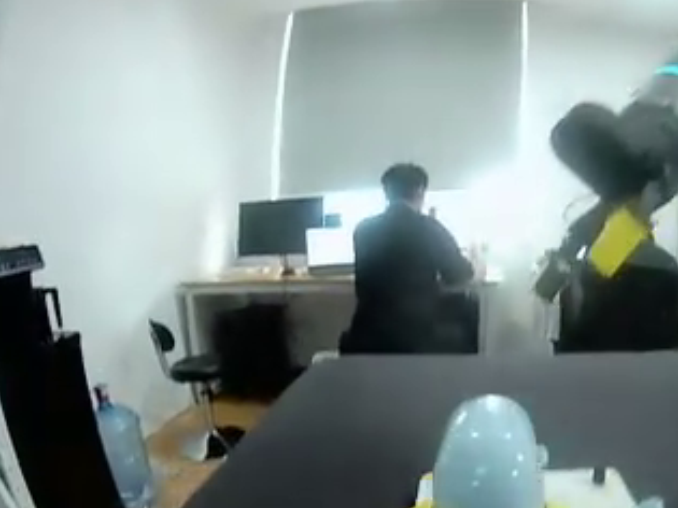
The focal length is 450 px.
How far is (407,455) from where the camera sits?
0.37 m

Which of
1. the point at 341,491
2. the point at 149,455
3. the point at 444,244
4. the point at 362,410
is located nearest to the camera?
the point at 341,491

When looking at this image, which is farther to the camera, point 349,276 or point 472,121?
point 472,121

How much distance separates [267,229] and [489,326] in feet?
4.71

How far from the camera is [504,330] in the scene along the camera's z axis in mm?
2530

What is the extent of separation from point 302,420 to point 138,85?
2.17 metres

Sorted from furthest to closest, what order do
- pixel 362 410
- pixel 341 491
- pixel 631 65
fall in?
pixel 631 65 → pixel 362 410 → pixel 341 491

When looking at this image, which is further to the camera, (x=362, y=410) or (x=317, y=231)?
(x=317, y=231)

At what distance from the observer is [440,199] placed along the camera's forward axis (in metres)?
2.34

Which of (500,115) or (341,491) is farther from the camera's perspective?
(500,115)

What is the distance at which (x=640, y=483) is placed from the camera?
25.6cm

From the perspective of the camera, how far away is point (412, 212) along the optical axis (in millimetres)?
1749

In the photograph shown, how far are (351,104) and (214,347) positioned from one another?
5.549ft

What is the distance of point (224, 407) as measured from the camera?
7.984ft

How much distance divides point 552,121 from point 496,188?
1.803 feet

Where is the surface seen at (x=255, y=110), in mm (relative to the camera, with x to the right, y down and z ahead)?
(-626, -982, 3011)

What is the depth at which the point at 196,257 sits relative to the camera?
102.32 inches

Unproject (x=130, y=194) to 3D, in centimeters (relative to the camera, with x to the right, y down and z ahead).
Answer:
(-105.8, -32.3, 208.3)

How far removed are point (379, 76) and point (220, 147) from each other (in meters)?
1.08

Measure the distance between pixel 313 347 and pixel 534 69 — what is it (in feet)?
7.26

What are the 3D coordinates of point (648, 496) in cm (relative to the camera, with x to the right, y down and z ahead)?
(21.8, 17.6, 23.7)

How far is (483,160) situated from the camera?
2.57m

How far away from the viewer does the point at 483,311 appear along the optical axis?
240.3cm
